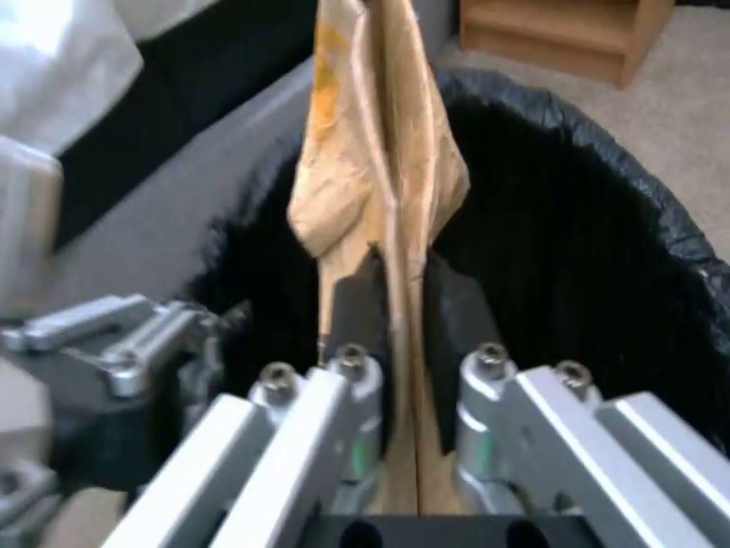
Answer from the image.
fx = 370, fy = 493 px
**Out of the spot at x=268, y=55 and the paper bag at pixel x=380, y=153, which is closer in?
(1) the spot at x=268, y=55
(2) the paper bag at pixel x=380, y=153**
2

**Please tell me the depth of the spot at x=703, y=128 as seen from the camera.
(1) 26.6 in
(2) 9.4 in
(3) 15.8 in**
1

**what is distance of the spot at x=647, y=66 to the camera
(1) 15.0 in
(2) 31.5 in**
2

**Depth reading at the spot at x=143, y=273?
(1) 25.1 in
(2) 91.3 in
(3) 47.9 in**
1

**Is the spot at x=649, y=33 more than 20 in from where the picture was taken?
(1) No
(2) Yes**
2

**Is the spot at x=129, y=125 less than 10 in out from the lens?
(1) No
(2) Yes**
1

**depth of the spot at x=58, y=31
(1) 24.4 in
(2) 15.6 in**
2

